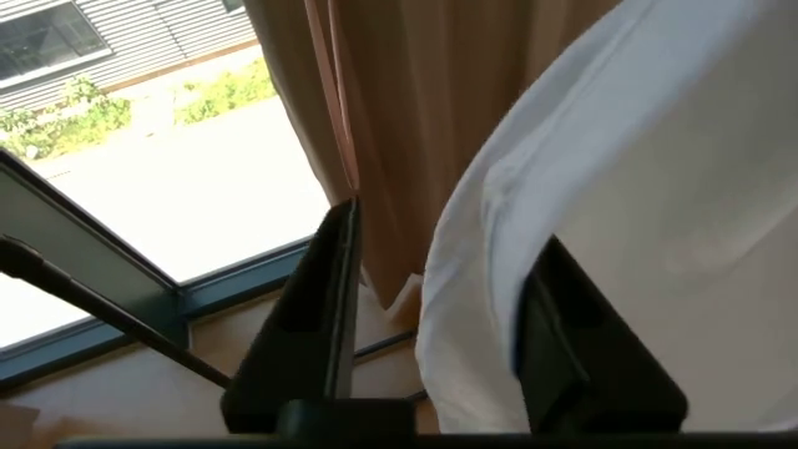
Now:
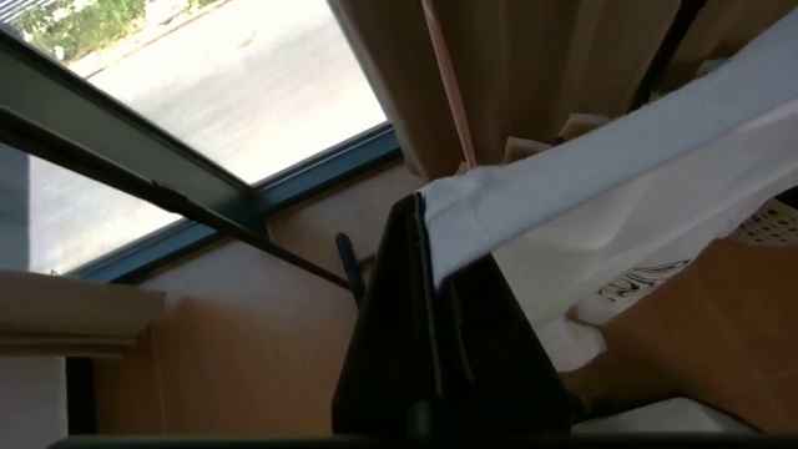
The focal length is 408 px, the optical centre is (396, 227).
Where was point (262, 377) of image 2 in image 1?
out of view
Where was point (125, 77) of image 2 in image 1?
[95, 183]
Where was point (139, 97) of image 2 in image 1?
[105, 204]
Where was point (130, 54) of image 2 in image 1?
[105, 160]
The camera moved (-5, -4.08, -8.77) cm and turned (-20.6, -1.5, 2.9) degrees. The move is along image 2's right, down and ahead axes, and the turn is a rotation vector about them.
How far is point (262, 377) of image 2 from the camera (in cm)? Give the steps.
Same point in image 1: out of view, so can't triangulate
Depth by eye ≈ 99.9 cm
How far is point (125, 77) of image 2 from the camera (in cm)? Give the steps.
Same point in image 1: (95, 183)
Lens distortion: small
Without the rotation = (95, 183) rotated by (20.6, 1.5, -2.9) degrees = (75, 41)
Disparity in x = 75 - 125 = -50 px
Pixels from centre = 75 - 396 = -321 px
Depth = (focal length · move right - pixels from centre · move ahead) / disparity = (408 · (-5) - (-321) · (-8.77)) / (-50) = (-2040 - 2815.17) / (-50) = -4855.17 / (-50) = 97.1 cm
